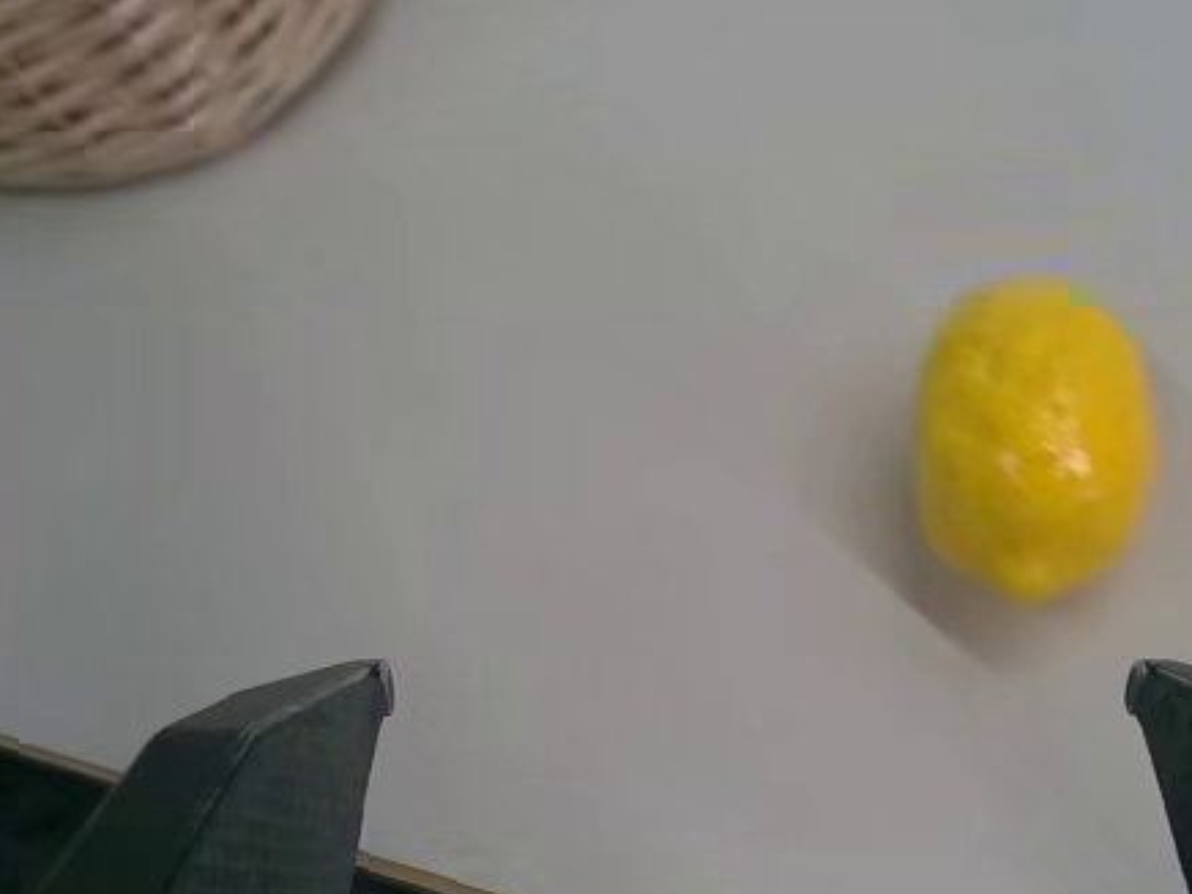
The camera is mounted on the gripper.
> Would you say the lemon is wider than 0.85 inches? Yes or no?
yes
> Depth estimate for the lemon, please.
~8.3 inches
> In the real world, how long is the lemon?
~2.8 inches
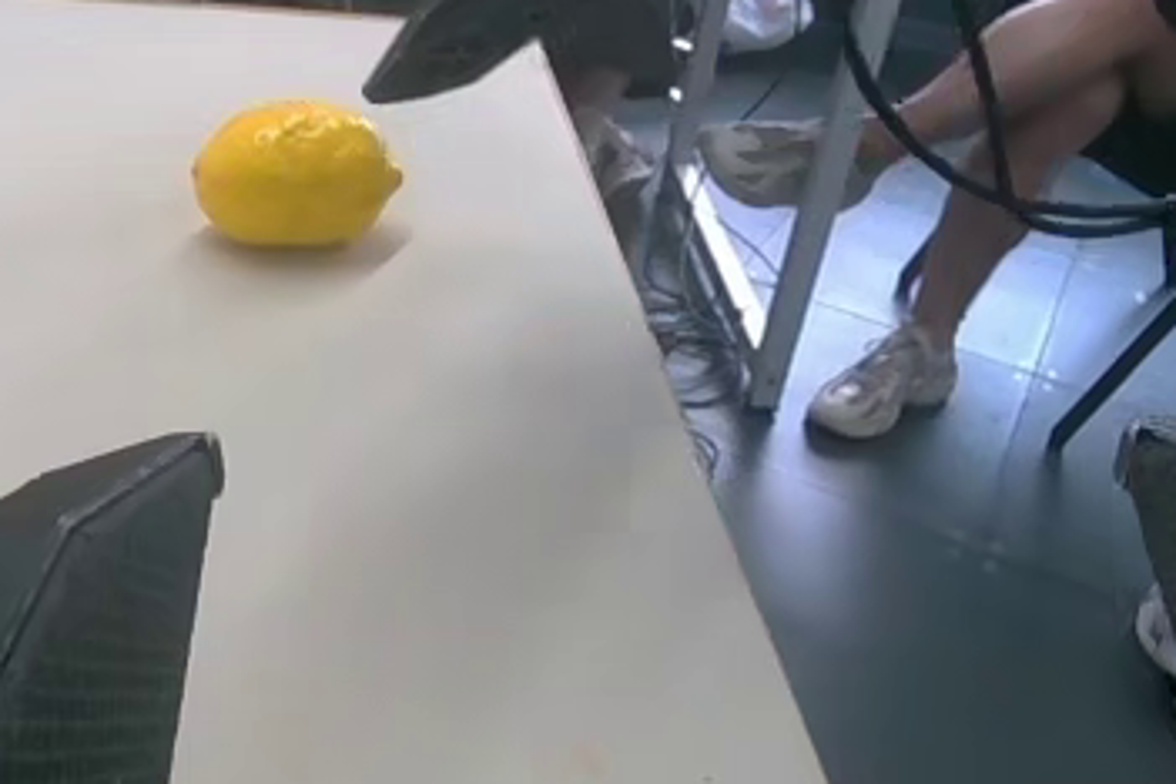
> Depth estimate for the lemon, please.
~18.4 inches
